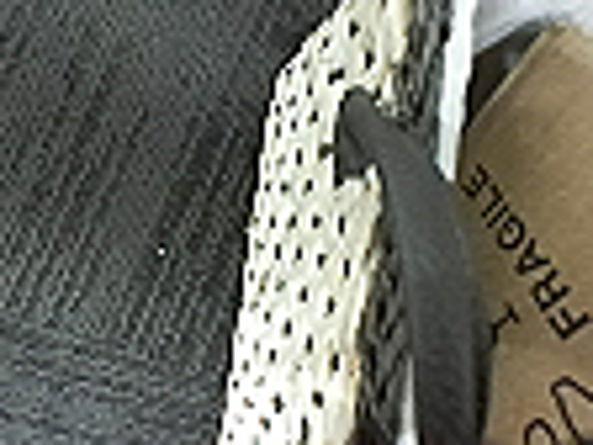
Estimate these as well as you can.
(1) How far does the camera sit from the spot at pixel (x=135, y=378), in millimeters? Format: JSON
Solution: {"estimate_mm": 270}
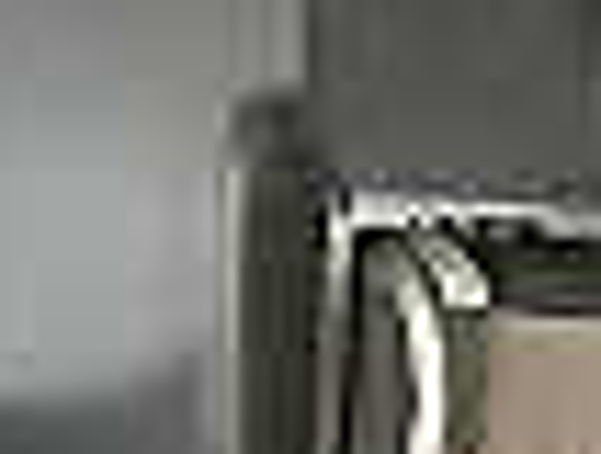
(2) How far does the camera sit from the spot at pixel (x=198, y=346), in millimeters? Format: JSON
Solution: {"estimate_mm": 389}
